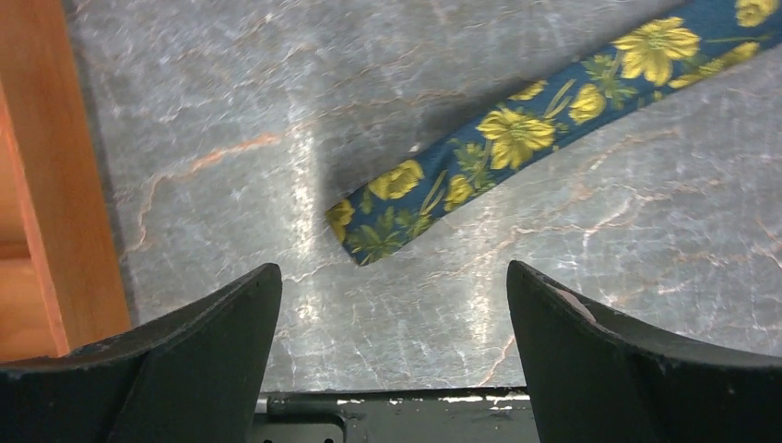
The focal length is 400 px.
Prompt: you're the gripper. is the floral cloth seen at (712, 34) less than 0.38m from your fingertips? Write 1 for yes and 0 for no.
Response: 1

